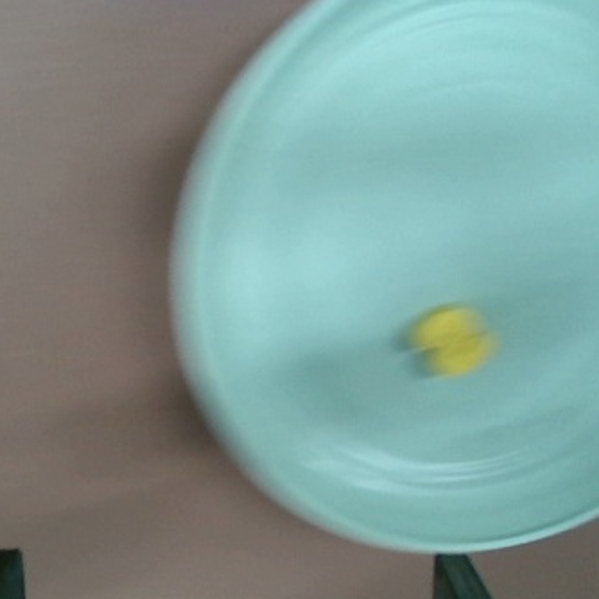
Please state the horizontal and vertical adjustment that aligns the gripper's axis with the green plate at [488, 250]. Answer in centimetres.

Right: 8.2cm, then up: 7.3cm.

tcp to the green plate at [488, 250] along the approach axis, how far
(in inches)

3.1in.

